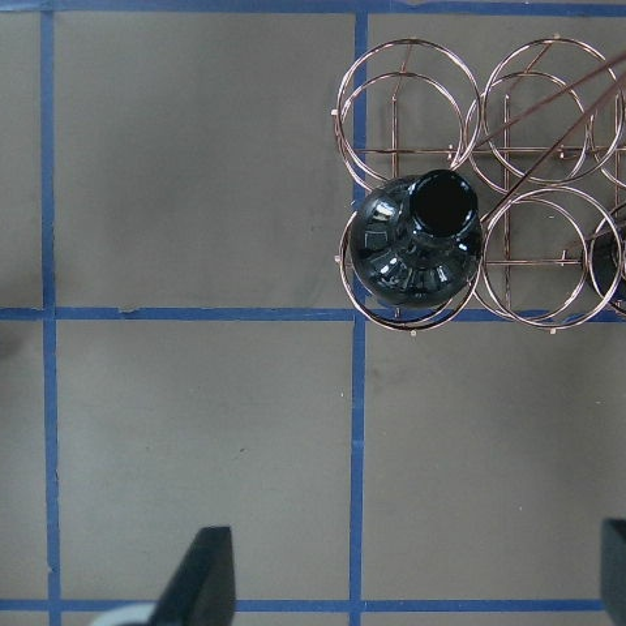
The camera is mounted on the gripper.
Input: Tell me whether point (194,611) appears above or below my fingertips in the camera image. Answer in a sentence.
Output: In the camera image, point (194,611) is below the fingertips.
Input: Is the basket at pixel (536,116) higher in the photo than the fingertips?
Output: Yes.
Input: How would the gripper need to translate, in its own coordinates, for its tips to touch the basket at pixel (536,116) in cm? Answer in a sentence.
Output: Go 11.9 centimetres right, 18.3 centimetres up and 33.1 centimetres forward.
